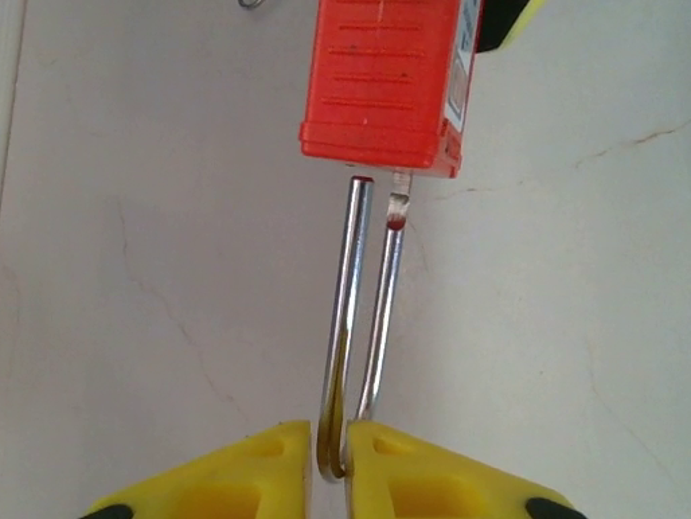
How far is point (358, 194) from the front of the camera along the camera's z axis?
0.282 feet

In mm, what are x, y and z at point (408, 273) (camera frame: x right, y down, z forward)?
(31, 7, 269)

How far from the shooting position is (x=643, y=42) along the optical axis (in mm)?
225

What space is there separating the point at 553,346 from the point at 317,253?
0.437ft

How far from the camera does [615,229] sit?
0.221 m

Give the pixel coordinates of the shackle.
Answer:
(367, 305)

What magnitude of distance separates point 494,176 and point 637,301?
82 mm

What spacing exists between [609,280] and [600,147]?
0.057 meters

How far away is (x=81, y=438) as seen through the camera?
0.403 metres

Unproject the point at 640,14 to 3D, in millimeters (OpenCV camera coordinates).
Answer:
(125, -104, 227)

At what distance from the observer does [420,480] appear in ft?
0.235

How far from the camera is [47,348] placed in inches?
17.62

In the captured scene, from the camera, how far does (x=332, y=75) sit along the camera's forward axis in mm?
74

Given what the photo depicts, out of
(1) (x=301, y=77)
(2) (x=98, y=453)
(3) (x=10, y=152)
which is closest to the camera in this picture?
(1) (x=301, y=77)

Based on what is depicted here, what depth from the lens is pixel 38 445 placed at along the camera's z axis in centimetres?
43.5

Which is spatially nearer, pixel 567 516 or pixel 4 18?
pixel 567 516

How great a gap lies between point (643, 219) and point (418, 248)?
98mm

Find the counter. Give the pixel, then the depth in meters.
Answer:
[589, 278], 0.224 meters

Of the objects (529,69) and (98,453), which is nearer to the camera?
(529,69)
